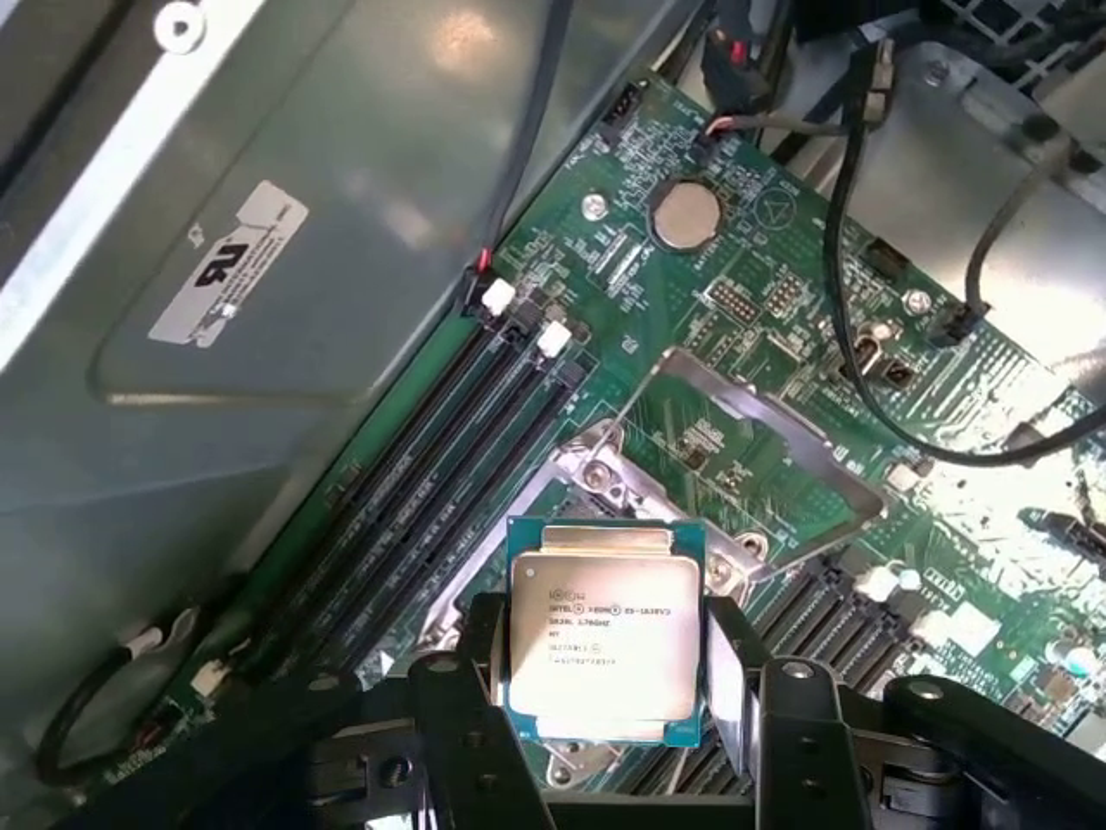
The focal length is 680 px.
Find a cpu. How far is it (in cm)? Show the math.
Position in the image: (607, 633)
Edges: (597, 741), (606, 522)
Span in pixels = √((606 − 597)² + (741 − 522)²) = 219 px
Actual span ≈ 4.5 cm
Depth = focal length × actual span / span in pixels = 680 × 4.5 / 219 = 14.0 cm
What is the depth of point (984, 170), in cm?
21.6
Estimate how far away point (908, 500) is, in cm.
20.6
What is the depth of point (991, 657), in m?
0.20
